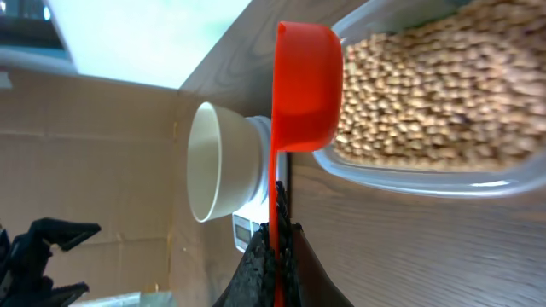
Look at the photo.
How far is the tub at x=434, y=111 from where the picture was taken? 0.17 meters, roughly.
Need the closer of the scoop at x=306, y=85 and the point at x=414, y=292 to the camera. The scoop at x=306, y=85 is in front.
Taking the point at x=465, y=286 as the reference, how far behind it is the point at x=24, y=256 in depth? 0.19 meters, approximately.
From this vantage point, how far off is the point at x=531, y=186? Maybe 0.11 meters.
Who's closer to the camera, the point at x=46, y=38 or the point at x=103, y=139? The nearer one is the point at x=46, y=38.
Based on this photo, what's the distance between the scoop at x=306, y=85 and the tub at x=434, y=111? Estimated: 0.10 meters.
What's the range from the camera to the point at x=182, y=211? Roughly 0.94 meters.
In the actual world, the point at x=46, y=38 is how far from the point at x=531, y=186? Close to 1.15 meters.
